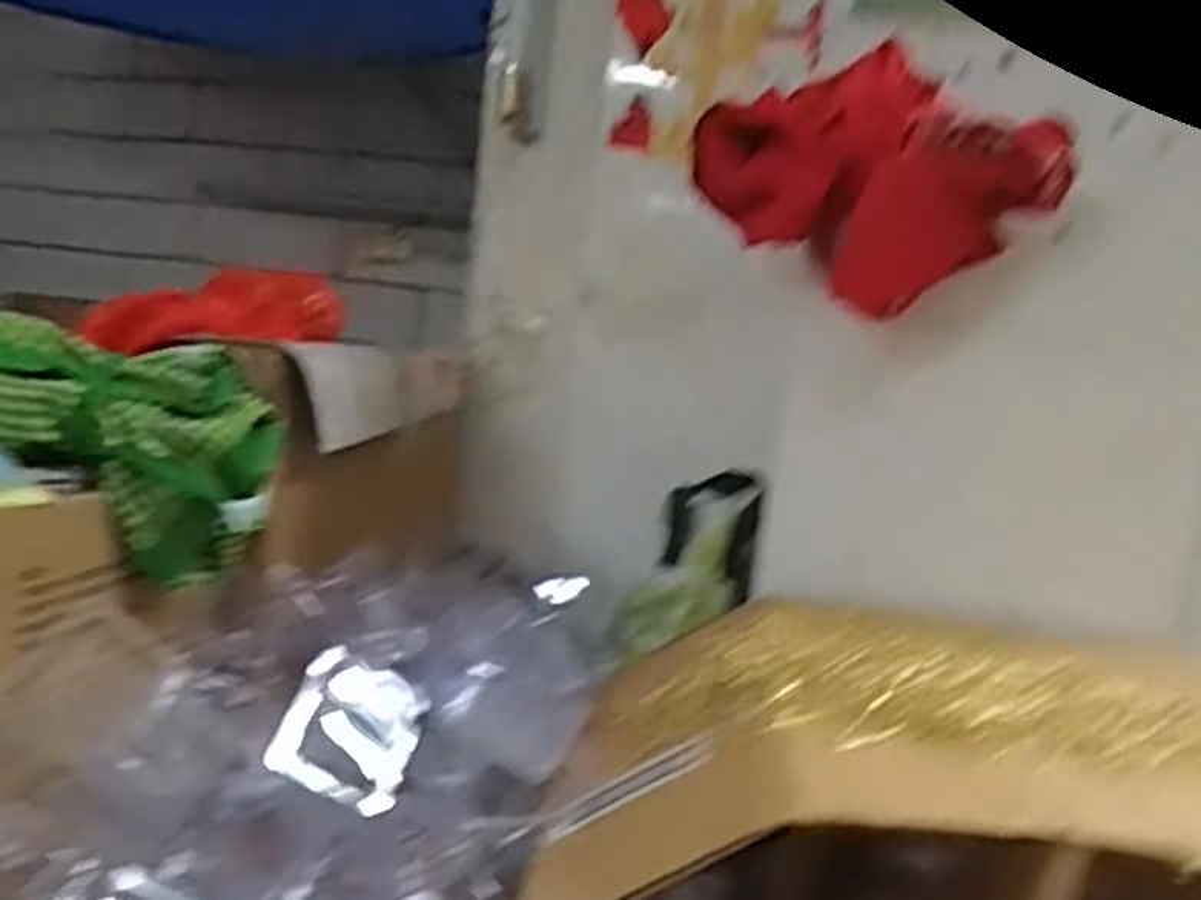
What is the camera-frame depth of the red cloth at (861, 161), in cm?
78.0
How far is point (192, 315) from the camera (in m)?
0.817
